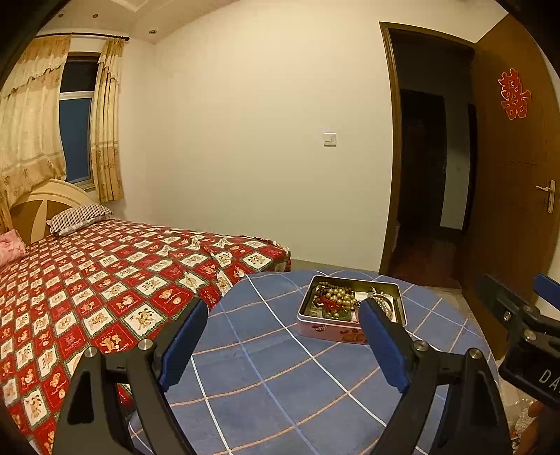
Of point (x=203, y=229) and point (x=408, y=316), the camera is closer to point (x=408, y=316).
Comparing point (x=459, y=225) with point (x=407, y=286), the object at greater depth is point (x=459, y=225).
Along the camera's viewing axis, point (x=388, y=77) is 101.9 centimetres out.
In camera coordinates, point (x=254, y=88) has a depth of 136.2 centimetres.
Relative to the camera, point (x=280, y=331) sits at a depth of 37.7 centimetres.
